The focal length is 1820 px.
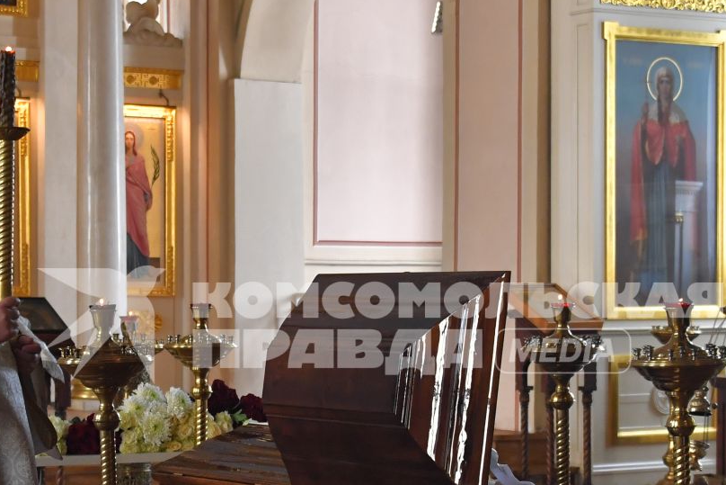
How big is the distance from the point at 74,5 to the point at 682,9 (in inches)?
195

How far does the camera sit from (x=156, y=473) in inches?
244

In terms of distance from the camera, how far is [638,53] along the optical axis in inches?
435

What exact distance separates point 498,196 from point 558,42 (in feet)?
3.45

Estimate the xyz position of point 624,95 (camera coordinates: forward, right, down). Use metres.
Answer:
(10.99, 1.57, -0.88)

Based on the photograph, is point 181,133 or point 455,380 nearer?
point 455,380

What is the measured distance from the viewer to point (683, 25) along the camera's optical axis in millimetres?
11198

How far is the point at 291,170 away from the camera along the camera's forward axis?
48.3 feet

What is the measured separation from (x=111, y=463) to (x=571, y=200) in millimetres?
5964

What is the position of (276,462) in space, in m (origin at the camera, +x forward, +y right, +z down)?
(5.89, -0.28, 0.71)

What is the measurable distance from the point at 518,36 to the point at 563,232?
1258 mm

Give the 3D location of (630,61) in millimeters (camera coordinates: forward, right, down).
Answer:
(11002, 1611, -1086)

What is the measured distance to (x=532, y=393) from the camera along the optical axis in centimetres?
1112

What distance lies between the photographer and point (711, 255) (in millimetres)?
11381

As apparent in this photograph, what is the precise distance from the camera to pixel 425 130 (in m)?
16.5

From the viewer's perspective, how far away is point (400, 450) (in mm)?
5033

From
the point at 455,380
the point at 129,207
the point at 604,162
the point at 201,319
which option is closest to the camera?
the point at 455,380

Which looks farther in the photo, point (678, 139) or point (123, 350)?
point (678, 139)

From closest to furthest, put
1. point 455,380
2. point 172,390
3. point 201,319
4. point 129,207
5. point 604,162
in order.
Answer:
point 455,380
point 201,319
point 172,390
point 604,162
point 129,207

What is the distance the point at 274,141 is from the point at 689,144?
4.33 metres

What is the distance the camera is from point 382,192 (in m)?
16.3

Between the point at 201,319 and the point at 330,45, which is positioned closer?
the point at 201,319

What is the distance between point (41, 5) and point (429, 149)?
4168 millimetres
